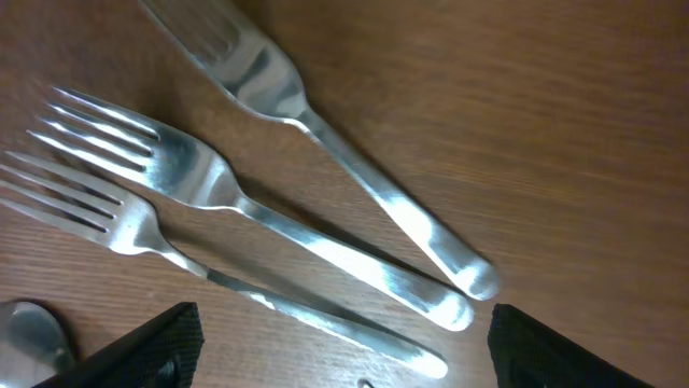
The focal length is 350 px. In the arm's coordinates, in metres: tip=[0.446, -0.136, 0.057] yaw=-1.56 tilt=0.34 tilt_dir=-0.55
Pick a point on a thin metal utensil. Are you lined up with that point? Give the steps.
Thin metal utensil: pixel (176, 166)
Going straight down, the gripper lands at: (315, 250)
Offset right in the image ≈ -0.057 m
Offset up in the image ≈ 0.039 m
Image right, in the arm's axes = (cos(yaw), sin(yaw)) = (cos(-1.56), sin(-1.56)) = (0.011, -1.000)
Image up, in the arm's axes = (-sin(yaw), cos(yaw)) = (1.000, 0.011)
Move = offset right × image right + offset up × image up = -0.057 × (0.011, -1.000) + 0.039 × (1.000, 0.011) = (0.038, 0.057) m
New position = tip + move = (0.446, -0.136) + (0.038, 0.057) = (0.484, -0.079) m
Length of the move = √(0.038² + 0.057²) = 0.069 m
Lined up (within 0.02 m)? 0.069 ≥ 0.02, so no
